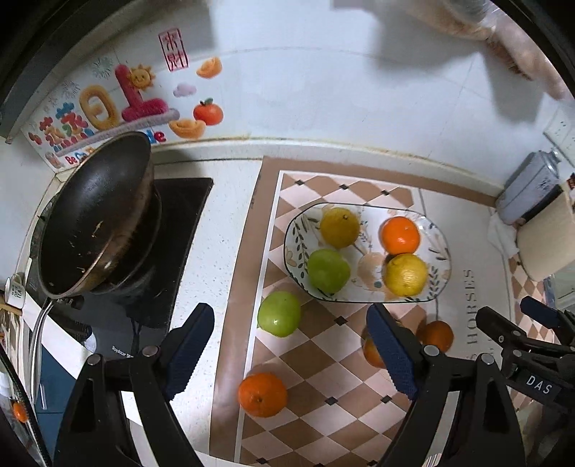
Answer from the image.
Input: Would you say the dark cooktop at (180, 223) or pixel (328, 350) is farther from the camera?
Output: the dark cooktop at (180, 223)
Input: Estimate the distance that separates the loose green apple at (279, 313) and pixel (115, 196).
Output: 383 mm
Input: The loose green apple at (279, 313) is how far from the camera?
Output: 258 mm
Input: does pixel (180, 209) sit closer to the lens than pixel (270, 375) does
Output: no
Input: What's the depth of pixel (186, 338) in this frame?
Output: 79 mm
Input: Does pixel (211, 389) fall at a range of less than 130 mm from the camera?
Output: no
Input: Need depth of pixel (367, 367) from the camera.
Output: 265 mm
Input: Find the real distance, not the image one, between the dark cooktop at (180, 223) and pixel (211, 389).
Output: 290 mm
